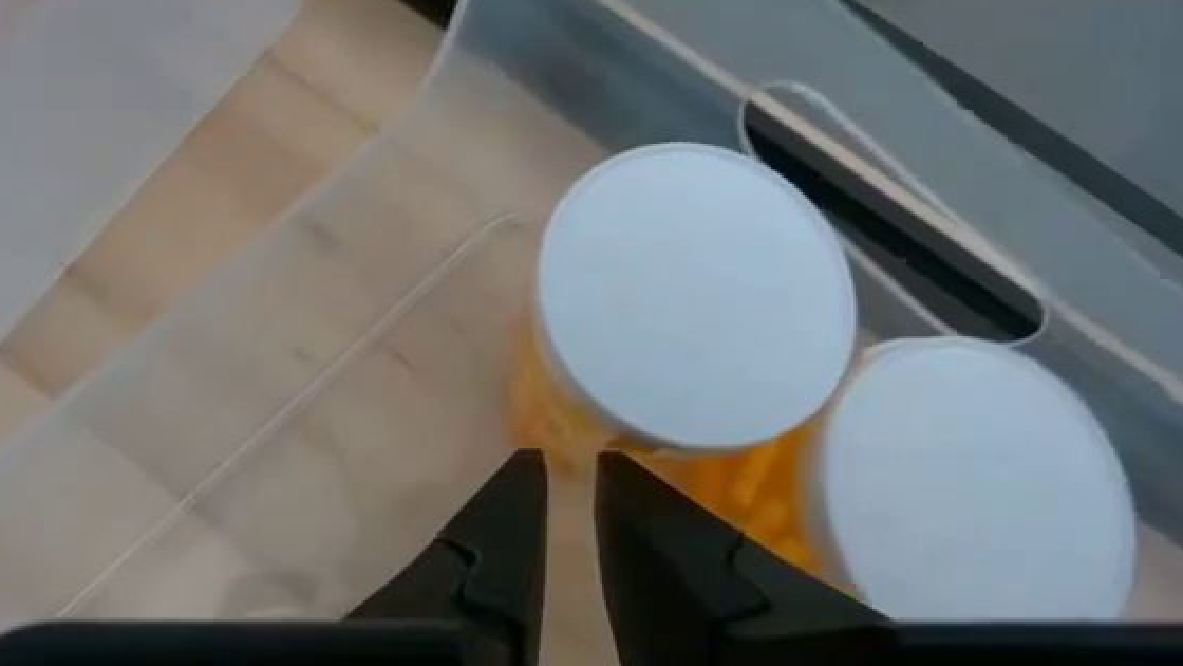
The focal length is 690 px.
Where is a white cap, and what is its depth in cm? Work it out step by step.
Pixel: (693, 273)
Opposite edges: (537, 297), (854, 297)
Apparent size = 854 − 537 = 317 px
True size ≈ 4.5 cm
Depth = focal length × true size / apparent size = 690 × 4.5 / 317 = 9.8 cm
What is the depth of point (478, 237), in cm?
16.8
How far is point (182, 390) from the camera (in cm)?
15.3
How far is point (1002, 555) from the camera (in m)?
0.091
